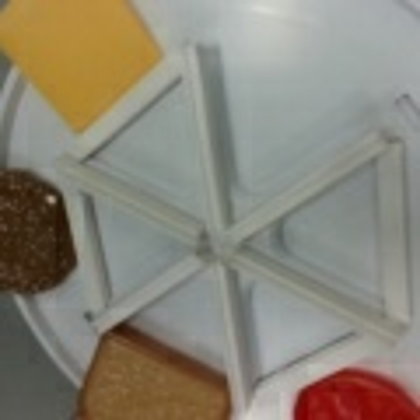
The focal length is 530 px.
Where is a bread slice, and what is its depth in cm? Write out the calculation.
Location: (131, 376)
Endpoints: (89, 372), (215, 372)
Apparent size = 215 - 89 = 126 px
Actual size: about 7.0 cm
Distance from the camera = focal length * actual size / apparent size = 530 * 7.0 / 126 = 29.4 cm
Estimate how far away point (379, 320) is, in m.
0.24
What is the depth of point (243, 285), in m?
0.27
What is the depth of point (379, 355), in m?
0.26
